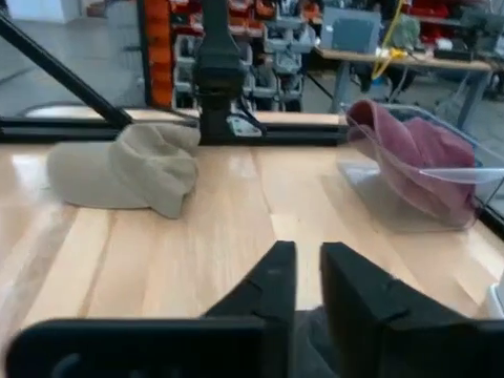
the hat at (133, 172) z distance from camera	0.416 metres
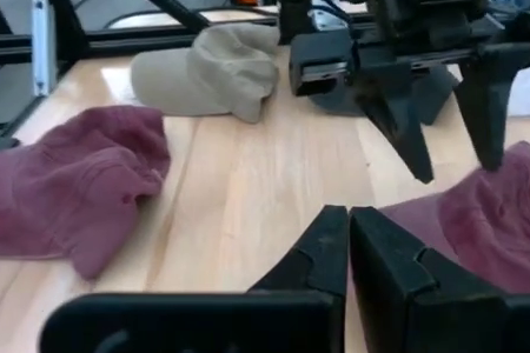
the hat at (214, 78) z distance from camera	0.453 metres
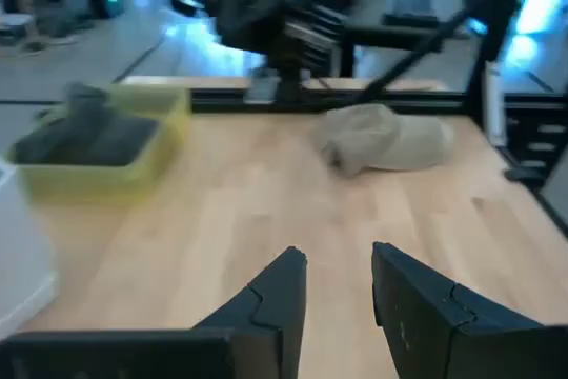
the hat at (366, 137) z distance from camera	0.517 metres
